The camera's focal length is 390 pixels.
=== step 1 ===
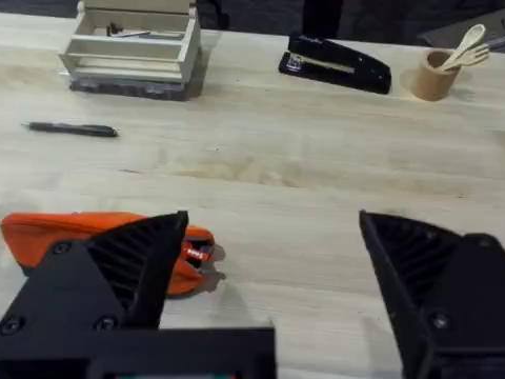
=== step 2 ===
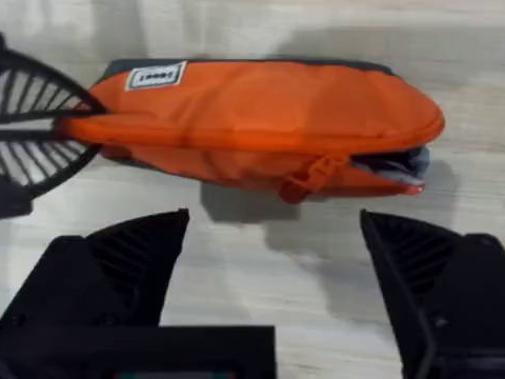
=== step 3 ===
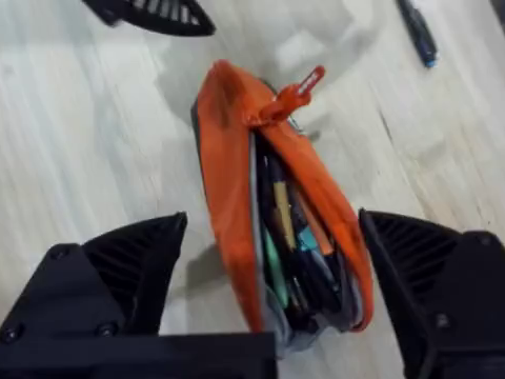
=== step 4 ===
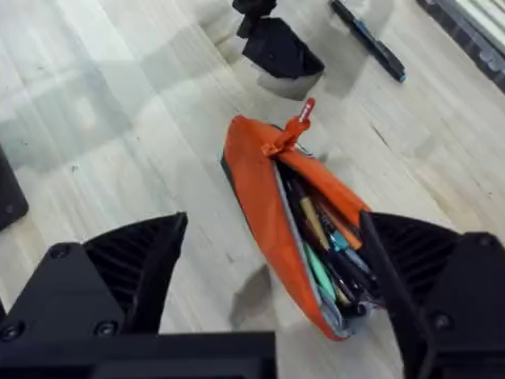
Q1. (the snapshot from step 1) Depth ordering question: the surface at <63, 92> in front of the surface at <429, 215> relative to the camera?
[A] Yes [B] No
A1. B

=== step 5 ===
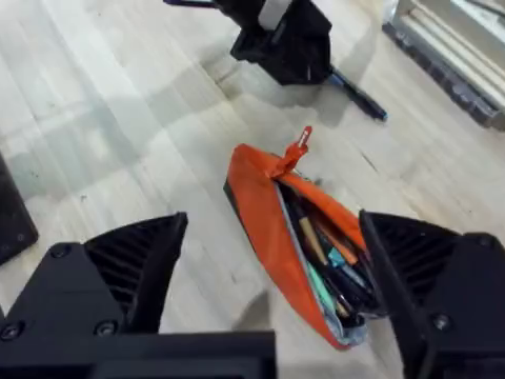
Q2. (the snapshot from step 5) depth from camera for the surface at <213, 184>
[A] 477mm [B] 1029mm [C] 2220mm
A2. A

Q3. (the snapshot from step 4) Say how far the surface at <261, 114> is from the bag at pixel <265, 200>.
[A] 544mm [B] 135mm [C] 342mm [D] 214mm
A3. B

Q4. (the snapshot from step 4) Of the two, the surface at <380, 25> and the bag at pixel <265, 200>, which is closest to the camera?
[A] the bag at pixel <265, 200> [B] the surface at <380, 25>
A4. A

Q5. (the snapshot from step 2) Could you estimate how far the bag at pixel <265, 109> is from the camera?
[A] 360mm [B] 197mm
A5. B

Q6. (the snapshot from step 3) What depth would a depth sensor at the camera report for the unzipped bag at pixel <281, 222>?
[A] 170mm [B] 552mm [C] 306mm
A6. C

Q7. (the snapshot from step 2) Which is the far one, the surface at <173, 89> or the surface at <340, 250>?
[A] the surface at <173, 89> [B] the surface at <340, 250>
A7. B

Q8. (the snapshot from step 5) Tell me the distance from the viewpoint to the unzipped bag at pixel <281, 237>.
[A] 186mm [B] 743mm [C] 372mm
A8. C

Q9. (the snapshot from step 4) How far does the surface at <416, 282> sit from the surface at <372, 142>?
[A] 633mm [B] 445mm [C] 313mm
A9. C

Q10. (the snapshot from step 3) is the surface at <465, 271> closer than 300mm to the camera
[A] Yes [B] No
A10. A

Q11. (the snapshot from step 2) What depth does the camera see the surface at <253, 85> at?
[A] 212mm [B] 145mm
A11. A

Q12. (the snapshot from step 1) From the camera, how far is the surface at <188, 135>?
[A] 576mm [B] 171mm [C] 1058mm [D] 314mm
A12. A

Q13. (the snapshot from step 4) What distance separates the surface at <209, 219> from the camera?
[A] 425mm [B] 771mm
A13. A

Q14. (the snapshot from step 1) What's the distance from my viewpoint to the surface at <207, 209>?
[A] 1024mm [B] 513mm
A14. B

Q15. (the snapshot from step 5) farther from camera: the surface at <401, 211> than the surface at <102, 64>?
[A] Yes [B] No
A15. B

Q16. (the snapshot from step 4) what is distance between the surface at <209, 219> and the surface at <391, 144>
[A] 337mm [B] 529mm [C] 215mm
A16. C

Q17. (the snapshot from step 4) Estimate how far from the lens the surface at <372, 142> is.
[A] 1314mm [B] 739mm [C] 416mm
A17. C

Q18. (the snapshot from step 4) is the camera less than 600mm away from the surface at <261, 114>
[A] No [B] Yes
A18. B

